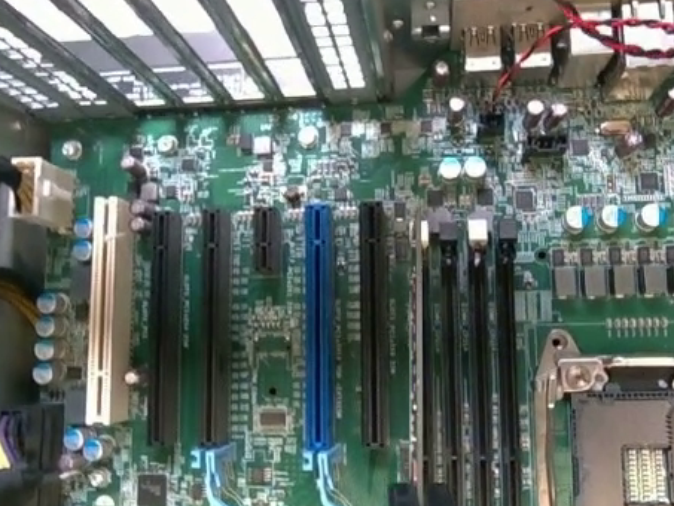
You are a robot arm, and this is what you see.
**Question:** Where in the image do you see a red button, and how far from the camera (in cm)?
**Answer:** I don't see a red button.

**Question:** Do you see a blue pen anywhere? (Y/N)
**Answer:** N

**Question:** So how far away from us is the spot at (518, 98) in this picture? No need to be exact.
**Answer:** About 23 centimeters

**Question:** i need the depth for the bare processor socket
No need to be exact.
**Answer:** About 20 centimeters

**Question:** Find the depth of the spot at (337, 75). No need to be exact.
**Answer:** About 21 centimeters

